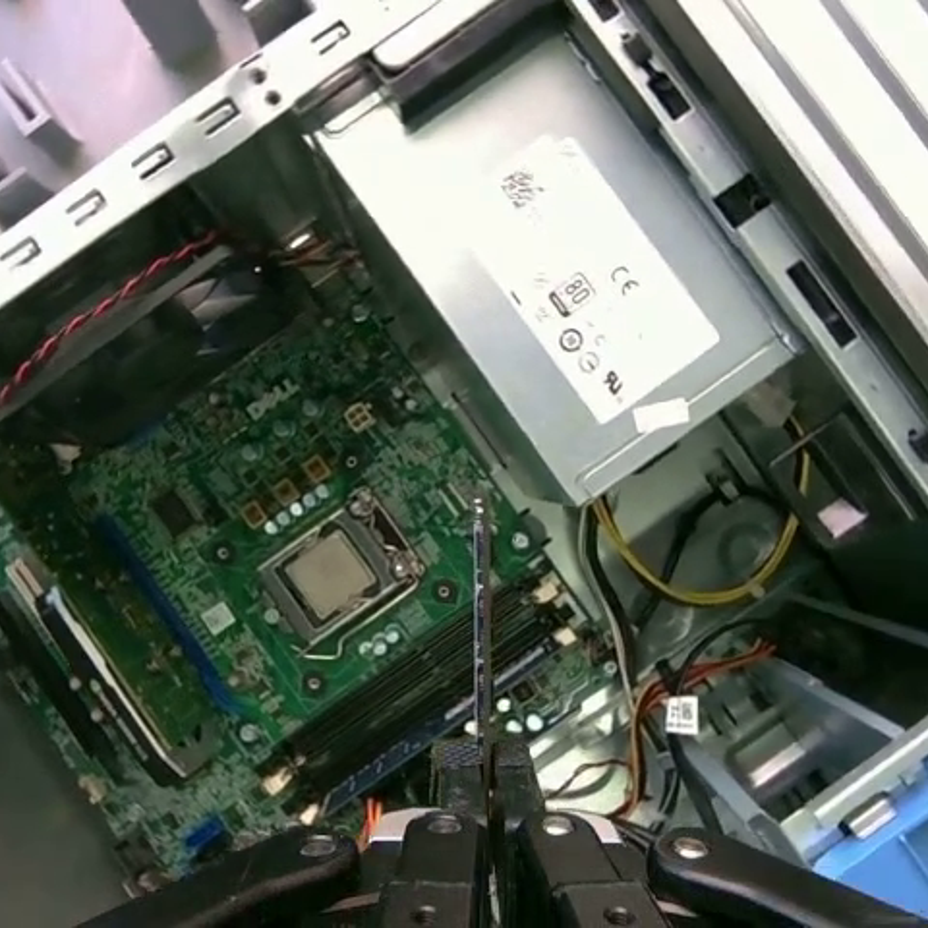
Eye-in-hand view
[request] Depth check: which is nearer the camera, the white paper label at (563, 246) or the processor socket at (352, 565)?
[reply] The white paper label
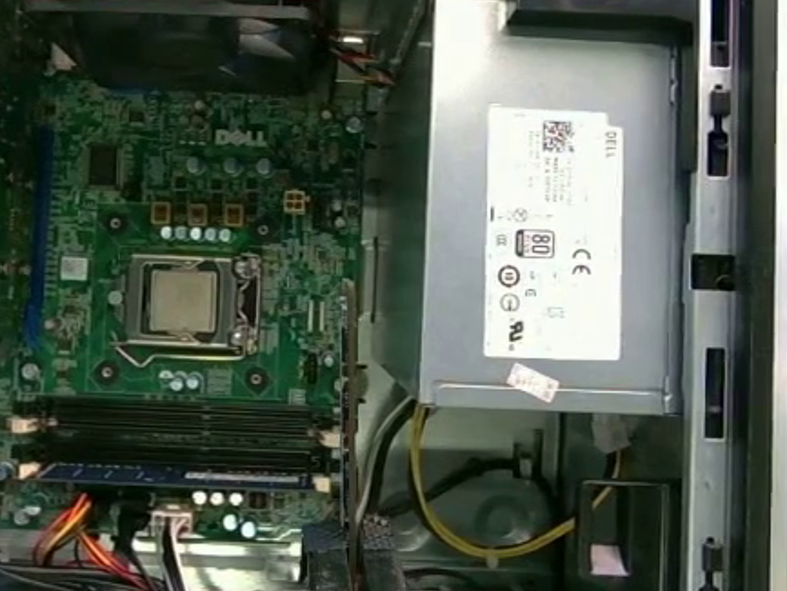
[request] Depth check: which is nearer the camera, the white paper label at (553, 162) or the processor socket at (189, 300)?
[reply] The white paper label
